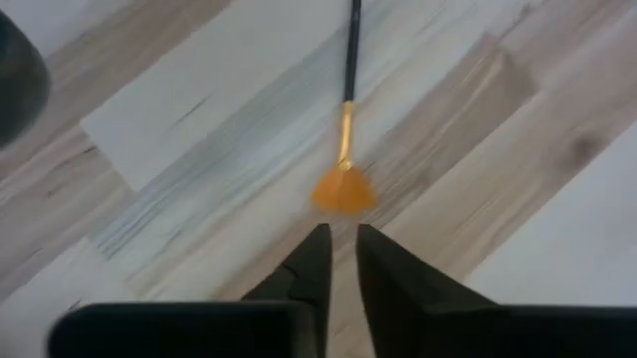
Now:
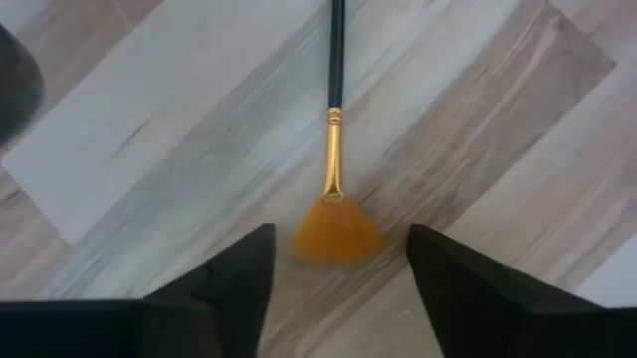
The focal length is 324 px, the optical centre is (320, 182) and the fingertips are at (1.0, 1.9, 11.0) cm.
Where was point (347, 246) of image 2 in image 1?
[352, 202]
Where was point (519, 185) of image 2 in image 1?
[471, 167]
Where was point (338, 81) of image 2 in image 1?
[352, 82]
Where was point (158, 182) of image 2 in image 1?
[210, 147]
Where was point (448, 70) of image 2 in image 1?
[428, 82]
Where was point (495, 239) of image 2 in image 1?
[453, 204]
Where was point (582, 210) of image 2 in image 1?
[510, 187]
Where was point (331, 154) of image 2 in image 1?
[344, 134]
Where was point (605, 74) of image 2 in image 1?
[532, 95]
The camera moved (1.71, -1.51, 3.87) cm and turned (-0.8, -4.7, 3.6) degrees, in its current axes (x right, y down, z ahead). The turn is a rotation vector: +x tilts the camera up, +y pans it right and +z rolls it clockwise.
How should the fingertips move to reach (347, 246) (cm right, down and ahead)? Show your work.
Match in image 1: (352, 202)
Lens distortion: small
Corrected for the turn = (352, 202) rotated by (0.8, 4.7, -3.6) degrees = (380, 195)
Parallax in y = 195 − 246 = -51 px
Pixels from centre = 195 − 182 = 13 px
Depth = (focal length × move down − pixels from centre × move ahead) ÷ parallax = (324 × (-1.51) − 13 × 3.87) ÷ (-51) = (-489.24 − 50.31) ÷ (-51) = -539.55 ÷ (-51) = 10.6 cm
Right of the camera = (x − centre x) × depth ÷ focal length = (347 − 320) × 10.6 ÷ 324 = 0.9 cm
Down from the camera = (y − centre y) × depth ÷ focal length = (246 − 182) × 10.6 ÷ 324 = 2.1 cm
Offset = (right, down, depth) − fingertips = (0.9, 2.1, 10.6) − (1.0, 1.9, 11.0) = (-0.1, 0.2, -0.4) cm
Between the fingers? yes
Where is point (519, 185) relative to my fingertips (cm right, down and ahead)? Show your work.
Match in image 1: (471, 167)
Lens distortion: small
Corrected for the turn = (471, 167) rotated by (0.8, 4.7, -3.6) degrees = (503, 151)
Parallax in y = 151 − 185 = -34 px
Pixels from centre = 151 − 182 = -31 px
Depth = (focal length × move down − pixels from centre × move ahead) ÷ parallax = (324 × (-1.51) − (-31) × 3.87) ÷ (-34) = (-489.24 − (-119.97)) ÷ (-34) = -369.27 ÷ (-34) = 10.9 cm
Right of the camera = (x − centre x) × depth ÷ focal length = (519 − 320) × 10.9 ÷ 324 = 6.7 cm
Down from the camera = (y − centre y) × depth ÷ focal length = (185 − 182) × 10.9 ÷ 324 = 0.1 cm
Offset = (right, down, depth) − fingertips = (6.7, 0.1, 10.9) − (1.0, 1.9, 11.0) = (5.7, -1.8, -0.1) cm
Between the fingers? no
